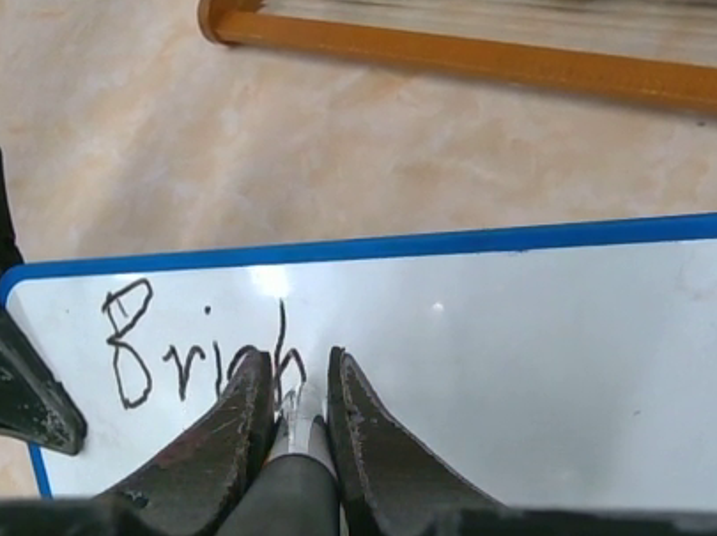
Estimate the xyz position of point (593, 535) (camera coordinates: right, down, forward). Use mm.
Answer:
(13, 14, 38)

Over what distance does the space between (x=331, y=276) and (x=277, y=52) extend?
1.031ft

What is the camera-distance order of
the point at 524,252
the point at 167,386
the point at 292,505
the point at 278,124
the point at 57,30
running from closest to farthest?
the point at 292,505 → the point at 524,252 → the point at 167,386 → the point at 278,124 → the point at 57,30

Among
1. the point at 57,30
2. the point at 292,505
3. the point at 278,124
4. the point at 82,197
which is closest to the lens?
the point at 292,505

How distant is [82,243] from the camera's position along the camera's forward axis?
1.511 feet

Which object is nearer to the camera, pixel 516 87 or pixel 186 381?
pixel 186 381

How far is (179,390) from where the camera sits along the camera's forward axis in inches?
9.13

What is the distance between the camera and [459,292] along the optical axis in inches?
7.40

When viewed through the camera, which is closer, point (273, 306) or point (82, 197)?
point (273, 306)

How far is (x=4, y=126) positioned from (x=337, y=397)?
0.543m

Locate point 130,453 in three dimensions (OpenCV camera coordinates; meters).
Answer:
(-0.083, 0.067, 0.246)

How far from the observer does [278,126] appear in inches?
17.32

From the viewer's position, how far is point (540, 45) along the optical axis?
38.7 cm

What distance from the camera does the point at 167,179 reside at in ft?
1.498

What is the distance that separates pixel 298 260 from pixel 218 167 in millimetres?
259

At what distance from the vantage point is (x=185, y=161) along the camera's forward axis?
0.458 m

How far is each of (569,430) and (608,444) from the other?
1.0 centimetres

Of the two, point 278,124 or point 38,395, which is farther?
point 278,124

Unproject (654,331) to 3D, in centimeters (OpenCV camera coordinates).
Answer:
(7.2, 1.6, 17.3)

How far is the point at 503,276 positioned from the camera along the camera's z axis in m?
0.183

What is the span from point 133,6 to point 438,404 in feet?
1.613

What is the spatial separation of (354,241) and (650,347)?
0.081 metres

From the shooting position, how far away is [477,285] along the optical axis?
0.610 feet
